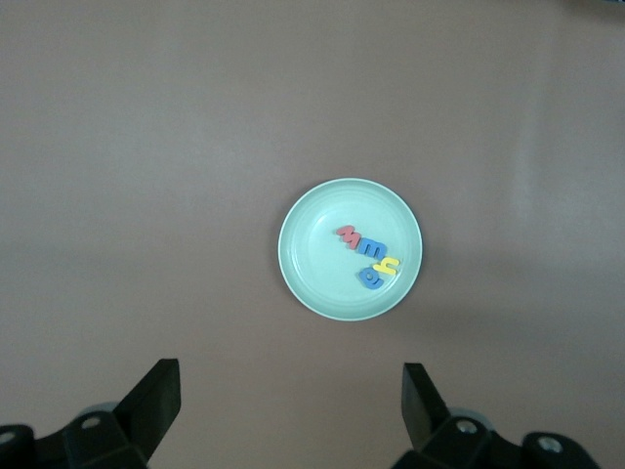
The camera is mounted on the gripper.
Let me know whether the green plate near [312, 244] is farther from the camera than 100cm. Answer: no
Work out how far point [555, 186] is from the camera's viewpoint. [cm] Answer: Close to 53.6cm.
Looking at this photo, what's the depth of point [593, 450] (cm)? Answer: 56.6cm or so.
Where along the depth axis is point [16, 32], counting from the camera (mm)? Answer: I'd estimate 540mm.
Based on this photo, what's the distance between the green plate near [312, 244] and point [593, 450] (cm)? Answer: roughly 52.4cm
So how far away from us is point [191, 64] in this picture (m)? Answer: 0.538m, roughly.
